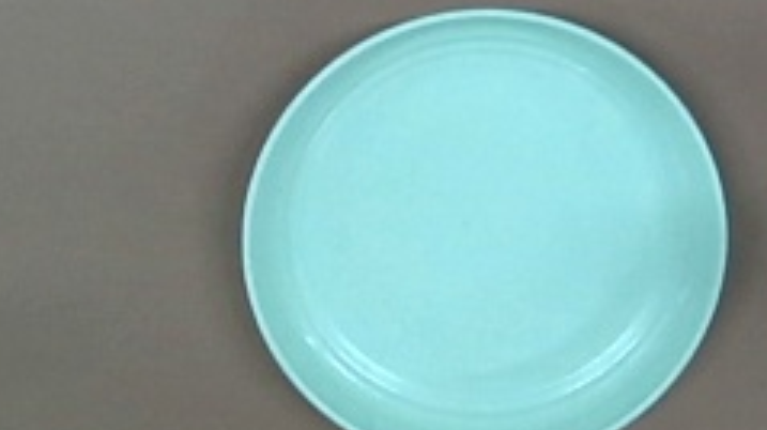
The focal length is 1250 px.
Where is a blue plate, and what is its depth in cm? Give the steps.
Pixel: (489, 213)
Endpoints: (245, 239), (723, 239)
Apparent size = 723 − 245 = 478 px
Real size ≈ 19.7 cm
Depth = focal length × real size ÷ apparent size = 1250 × 19.7 ÷ 478 = 51.5 cm
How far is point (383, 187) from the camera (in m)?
0.522
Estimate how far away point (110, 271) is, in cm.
53.0
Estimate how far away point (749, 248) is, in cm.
54.1
